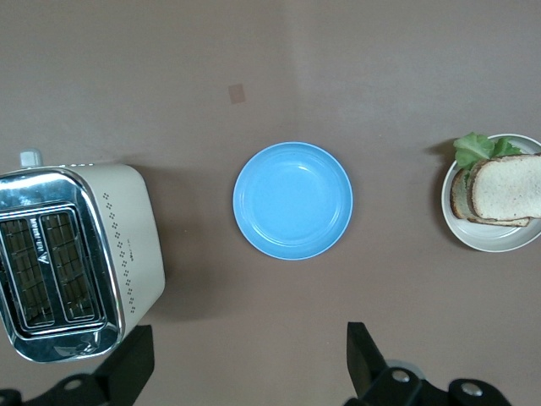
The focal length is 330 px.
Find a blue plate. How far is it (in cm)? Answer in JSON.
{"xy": [292, 194], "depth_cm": 55.8}
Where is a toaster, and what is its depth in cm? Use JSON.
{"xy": [81, 266], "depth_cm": 40.2}
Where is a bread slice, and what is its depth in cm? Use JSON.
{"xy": [504, 183], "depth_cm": 51.3}
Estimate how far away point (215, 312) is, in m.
0.60
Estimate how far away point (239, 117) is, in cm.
54.7
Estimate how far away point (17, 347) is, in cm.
41.7
